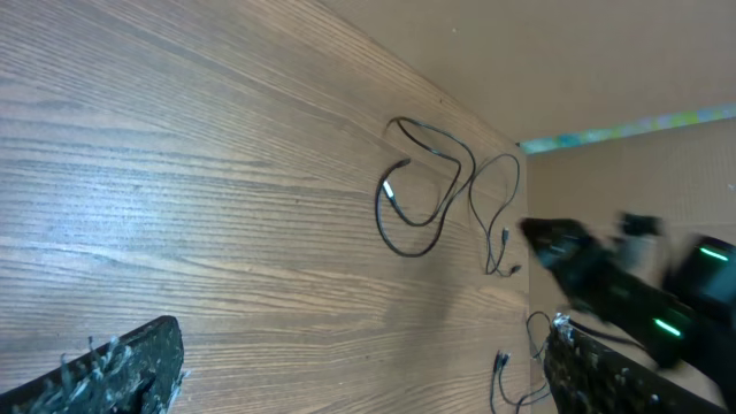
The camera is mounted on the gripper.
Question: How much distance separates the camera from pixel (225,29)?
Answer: about 16.7 inches

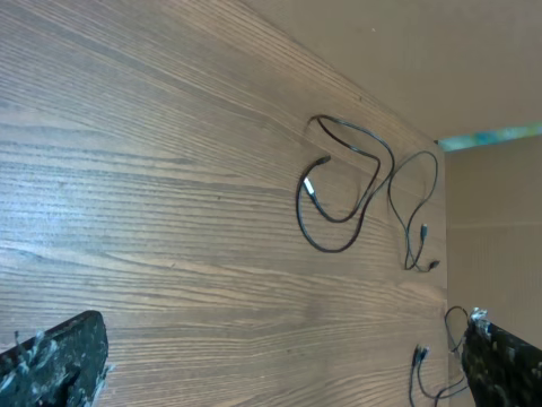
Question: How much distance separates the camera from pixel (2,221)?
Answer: about 12.7 inches

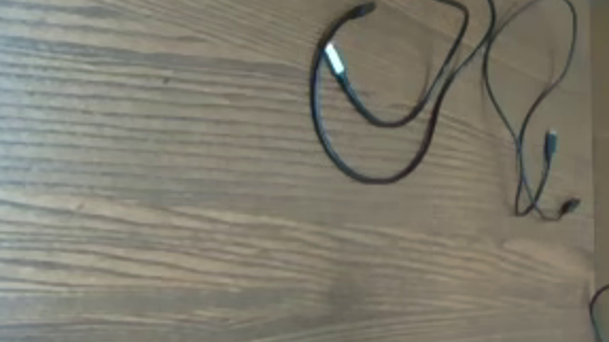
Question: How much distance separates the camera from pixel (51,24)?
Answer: about 16.0 inches

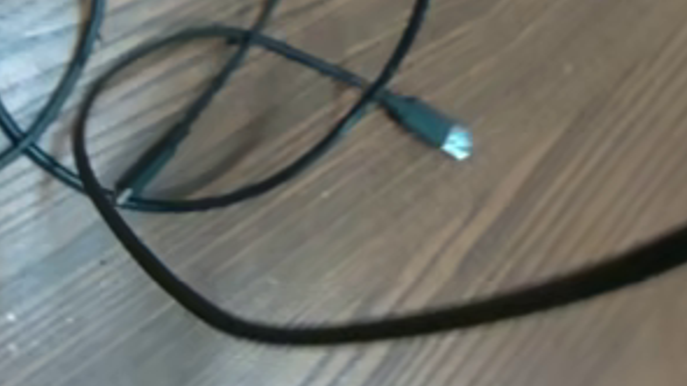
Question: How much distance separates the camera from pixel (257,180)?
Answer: about 12.4 inches

